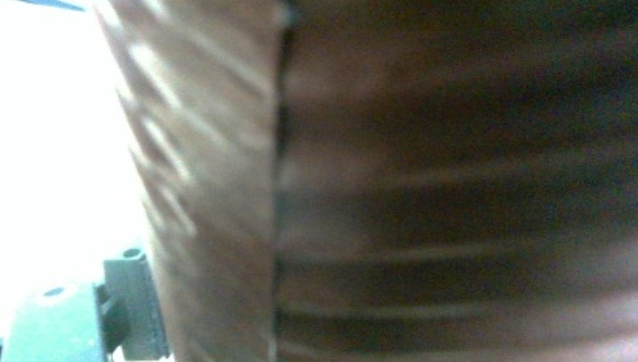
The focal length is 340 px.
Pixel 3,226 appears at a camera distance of eight inches.
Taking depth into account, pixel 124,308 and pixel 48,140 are eleven inches apart.
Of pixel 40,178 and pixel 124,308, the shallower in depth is pixel 124,308.
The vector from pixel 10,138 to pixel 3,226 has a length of three inches.
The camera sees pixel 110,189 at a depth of eleven inches.
